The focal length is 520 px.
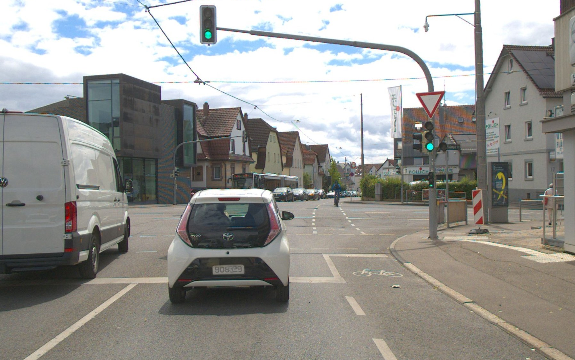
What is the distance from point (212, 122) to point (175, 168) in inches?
727

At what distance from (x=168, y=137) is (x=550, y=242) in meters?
40.9

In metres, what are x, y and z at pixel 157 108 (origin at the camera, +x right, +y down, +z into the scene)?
(-11.43, -5.99, 45.64)

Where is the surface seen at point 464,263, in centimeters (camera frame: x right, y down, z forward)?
(337, 151, 982)

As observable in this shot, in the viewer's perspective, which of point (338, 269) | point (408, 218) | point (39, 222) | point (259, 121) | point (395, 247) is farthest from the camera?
point (259, 121)

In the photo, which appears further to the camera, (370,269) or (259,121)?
(259,121)

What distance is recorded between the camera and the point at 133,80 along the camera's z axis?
41725 mm

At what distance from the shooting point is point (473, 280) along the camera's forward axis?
8.30 metres

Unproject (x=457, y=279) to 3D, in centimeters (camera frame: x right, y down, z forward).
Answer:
(276, 154, 837)

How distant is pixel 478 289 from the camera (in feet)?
24.9

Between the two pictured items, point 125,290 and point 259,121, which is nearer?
point 125,290

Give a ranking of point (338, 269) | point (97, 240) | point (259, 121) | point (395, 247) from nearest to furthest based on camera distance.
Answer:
point (97, 240), point (338, 269), point (395, 247), point (259, 121)

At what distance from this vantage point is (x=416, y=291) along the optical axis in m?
7.83

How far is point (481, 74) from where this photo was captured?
21864mm

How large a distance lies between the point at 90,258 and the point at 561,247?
9231mm

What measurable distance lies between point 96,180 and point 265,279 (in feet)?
13.7

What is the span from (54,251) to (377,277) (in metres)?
5.15

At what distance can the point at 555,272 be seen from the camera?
839 cm

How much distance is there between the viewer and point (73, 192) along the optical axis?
757 cm

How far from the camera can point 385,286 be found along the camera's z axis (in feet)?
26.6

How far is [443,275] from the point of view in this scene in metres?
8.84

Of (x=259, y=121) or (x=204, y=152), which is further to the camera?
(x=259, y=121)

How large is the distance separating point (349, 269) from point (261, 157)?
64.7m
